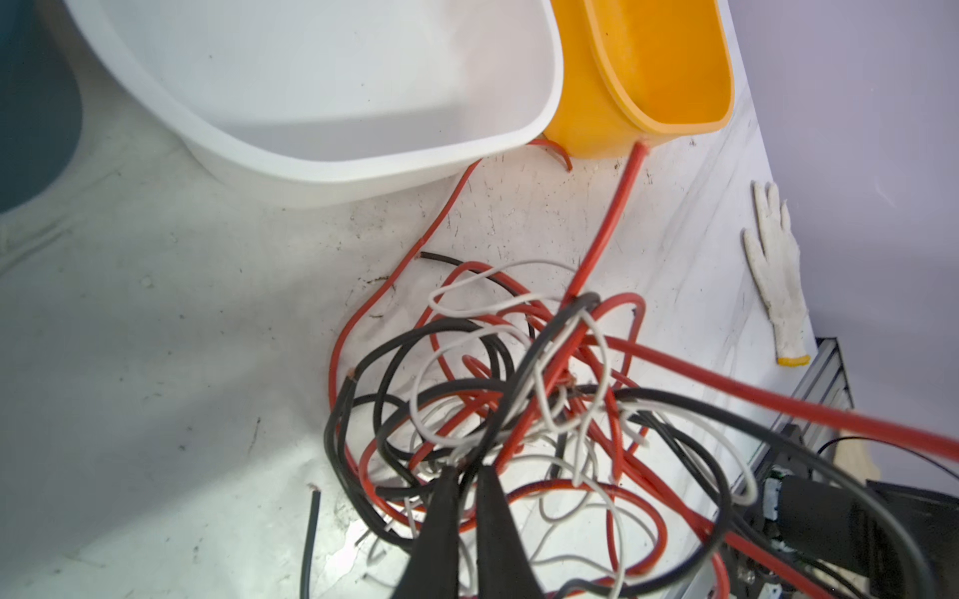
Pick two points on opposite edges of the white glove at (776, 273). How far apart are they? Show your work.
Real size ≈ 21.1 cm
Opposite edges: (757, 182), (797, 365)
Size in the image = √((797 - 757)² + (365 - 182)²) = 187 px
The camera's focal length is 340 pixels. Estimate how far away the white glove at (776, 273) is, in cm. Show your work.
Distance from the camera = focal length × real size / size in the image = 340 × 21.1 / 187 = 38.4 cm
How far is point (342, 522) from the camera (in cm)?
14.9
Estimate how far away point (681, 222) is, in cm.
31.9
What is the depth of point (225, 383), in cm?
13.3
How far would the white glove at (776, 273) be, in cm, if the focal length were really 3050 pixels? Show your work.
Distance from the camera = focal length × real size / size in the image = 3050 × 21.1 / 187 = 344.1 cm
